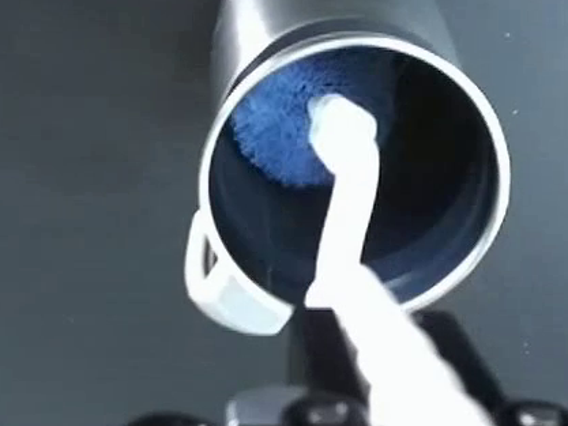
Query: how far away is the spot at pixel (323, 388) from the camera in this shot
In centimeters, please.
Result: Maybe 14.1cm.
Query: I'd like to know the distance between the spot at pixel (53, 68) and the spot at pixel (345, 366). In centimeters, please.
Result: Best guess: 39.0cm.
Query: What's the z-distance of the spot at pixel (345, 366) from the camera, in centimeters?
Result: Around 14.7cm.
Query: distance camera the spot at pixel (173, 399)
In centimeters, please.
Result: About 58.2cm.
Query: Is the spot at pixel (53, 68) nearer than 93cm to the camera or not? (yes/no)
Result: yes
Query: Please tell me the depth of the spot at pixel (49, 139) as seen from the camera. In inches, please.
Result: The camera is 20.4in from the spot at pixel (49, 139).
